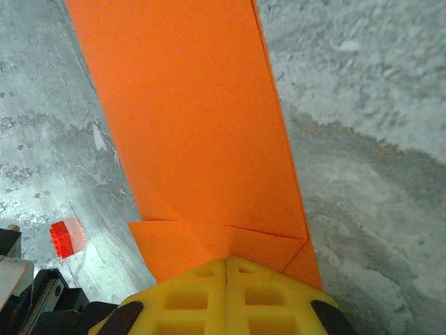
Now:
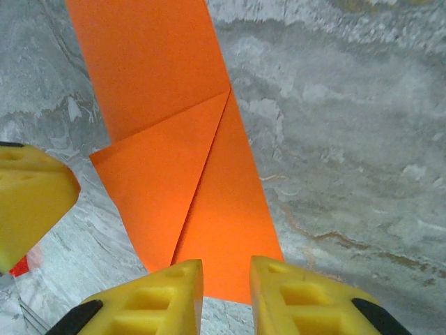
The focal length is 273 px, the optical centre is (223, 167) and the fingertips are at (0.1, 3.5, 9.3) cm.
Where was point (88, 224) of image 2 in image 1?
[119, 254]
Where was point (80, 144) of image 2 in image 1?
[107, 177]
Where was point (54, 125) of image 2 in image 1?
[82, 145]
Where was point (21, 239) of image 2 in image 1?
out of view
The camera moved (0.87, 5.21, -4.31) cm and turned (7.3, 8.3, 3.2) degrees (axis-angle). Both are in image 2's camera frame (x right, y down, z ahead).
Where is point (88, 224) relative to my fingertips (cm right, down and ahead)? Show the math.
Same point in image 1: (119, 254)
Lens distortion: small
Without the rotation = (119, 254) rotated by (-7.3, -8.3, -3.2) degrees = (70, 310)
Disparity in y = 310 - 224 = 86 px
Pixels from centre = 310 - 167 = 143 px
Depth = (focal length * move down - pixels from centre * move ahead) / disparity = (273 * 5.21 - 143 * (-4.31)) / 86 = (1422.33 - (-616.33)) / 86 = 2038.66 / 86 = 23.7 cm
Right of the camera: about -11.9 cm
Down from the camera: about 5.0 cm
Offset = (right, down, depth) - fingertips = (-11.9, 5.0, 23.7) - (0.1, 3.5, 9.3) = (-12.0, 1.5, 14.4) cm
Would closing now pinch that exact spot? no
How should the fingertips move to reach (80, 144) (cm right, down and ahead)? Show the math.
Same point in image 1: (107, 177)
Lens distortion: small
Without the rotation = (107, 177) rotated by (-7.3, -8.3, -3.2) degrees = (56, 223)
Disparity in y = 223 - 144 = 79 px
Pixels from centre = 223 - 167 = 56 px
Depth = (focal length * move down - pixels from centre * move ahead) / disparity = (273 * 5.21 - 56 * (-4.31)) / 79 = (1422.33 - (-241.36)) / 79 = 1663.69 / 79 = 21.1 cm
Right of the camera = (x - centre x) * depth / focal length = (80 - 223) * 21.1 / 273 = -11.1 cm
Down from the camera = (y - centre y) * depth / focal length = (144 - 167) * 21.1 / 273 = -1.8 cm
Offset = (right, down, depth) - fingertips = (-11.1, -1.8, 21.1) - (0.1, 3.5, 9.3) = (-11.2, -5.3, 11.8) cm
Would closing now pinch that exact spot? no
